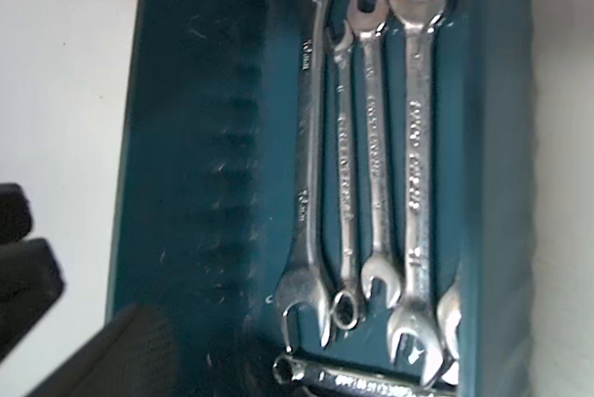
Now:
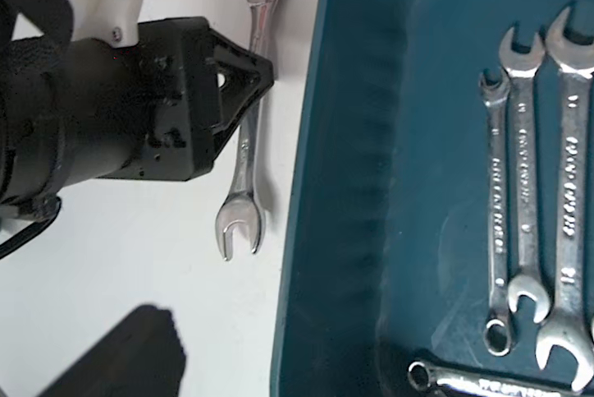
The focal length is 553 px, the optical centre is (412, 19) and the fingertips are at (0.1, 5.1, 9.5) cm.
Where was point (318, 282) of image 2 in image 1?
[166, 274]
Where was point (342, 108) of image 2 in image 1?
[187, 83]
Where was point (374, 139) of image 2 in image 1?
[233, 119]
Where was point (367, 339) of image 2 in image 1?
[233, 334]
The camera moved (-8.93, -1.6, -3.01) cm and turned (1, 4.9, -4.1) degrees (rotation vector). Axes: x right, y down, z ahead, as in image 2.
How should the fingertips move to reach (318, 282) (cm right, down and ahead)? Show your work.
Match in image 1: (166, 274)
Lens distortion: small
With the camera's turn undone = (166, 274) rotated by (-1, -4.9, 4.1) degrees = (85, 277)
Parallax in x = 85 - 318 = -233 px
Pixels from centre = 85 - 412 = -327 px
Depth = (focal length · move right - pixels from centre · move ahead) / parallax = (553 · (-8.93) - (-327) · (-3.01)) / (-233) = (-4938.29 - 984.27) / (-233) = -5922.56 / (-233) = 25.4 cm
Right of the camera ≈ -4.3 cm
Down from the camera ≈ 11.3 cm
From the fingertips = (right, down, depth) - fingertips = (-4.3, 11.3, 25.4) - (0.1, 5.1, 9.5) = (-4.4, 6.2, 15.9) cm
Between the fingers? no
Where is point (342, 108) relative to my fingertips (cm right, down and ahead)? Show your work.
Match in image 1: (187, 83)
Lens distortion: small
With the camera's turn undone = (187, 83) rotated by (-1, -4.9, 4.1) degrees = (125, 77)
Parallax in x = 125 - 342 = -217 px
Pixels from centre = 125 - 412 = -287 px
Depth = (focal length · move right - pixels from centre · move ahead) / parallax = (553 · (-8.93) - (-287) · (-3.01)) / (-217) = (-4938.29 - 863.87) / (-217) = -5802.16 / (-217) = 26.7 cm
Right of the camera ≈ -3.4 cm
Down from the camera ≈ 4.0 cm
From the fingertips = (right, down, depth) - fingertips = (-3.4, 4.0, 26.7) - (0.1, 5.1, 9.5) = (-3.5, -1.1, 17.2) cm
Between the fingers? no
